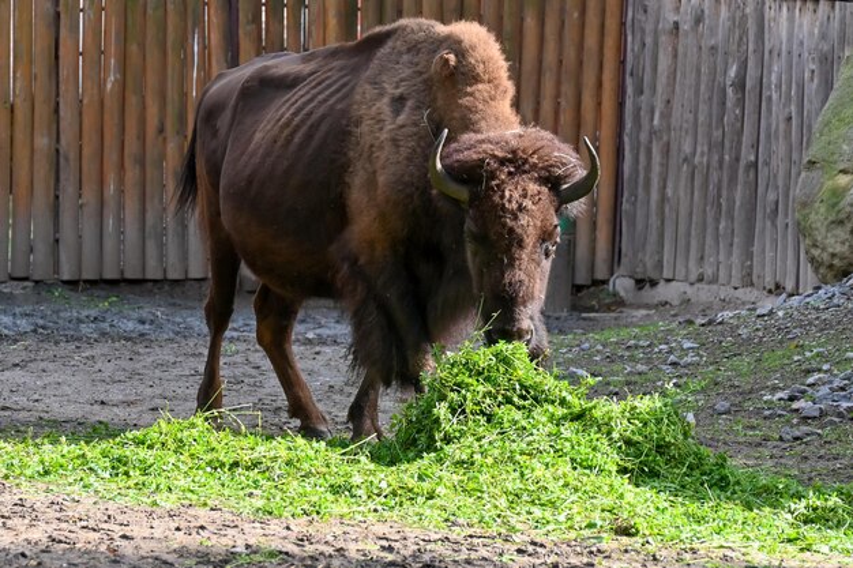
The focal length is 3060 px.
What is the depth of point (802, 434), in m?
15.738
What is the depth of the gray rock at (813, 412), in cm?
1639.1
